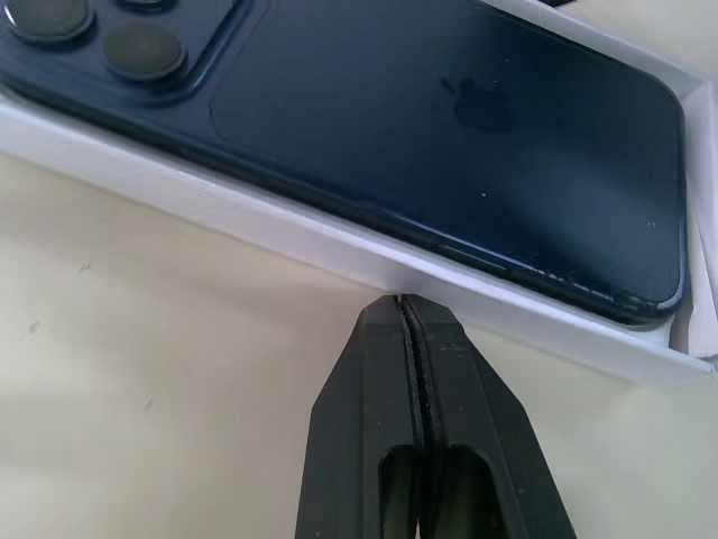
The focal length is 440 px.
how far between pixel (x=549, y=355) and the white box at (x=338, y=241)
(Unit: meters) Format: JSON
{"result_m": 0.06}

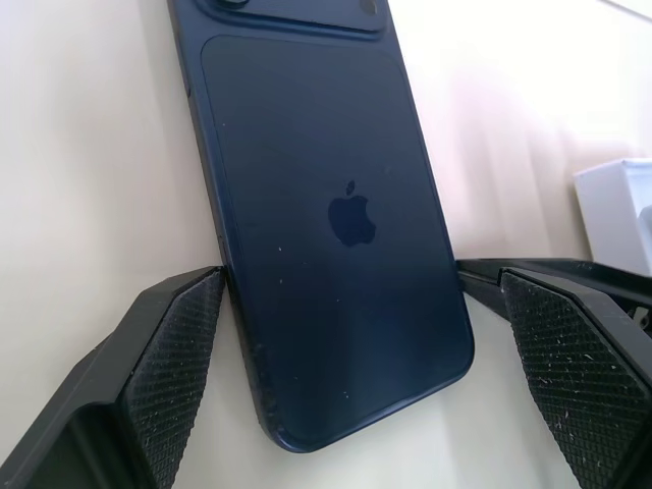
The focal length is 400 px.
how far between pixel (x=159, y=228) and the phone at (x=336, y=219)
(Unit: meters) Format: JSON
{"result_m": 0.04}

